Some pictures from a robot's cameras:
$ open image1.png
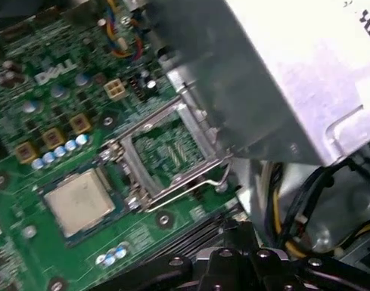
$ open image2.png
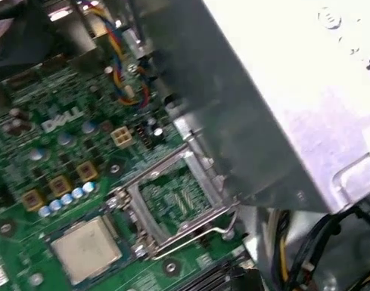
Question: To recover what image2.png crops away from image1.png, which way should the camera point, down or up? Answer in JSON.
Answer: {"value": "down"}

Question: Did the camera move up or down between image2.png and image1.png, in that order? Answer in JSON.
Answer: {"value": "down"}

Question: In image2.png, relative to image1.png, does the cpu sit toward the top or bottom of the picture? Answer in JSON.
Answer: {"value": "bottom"}

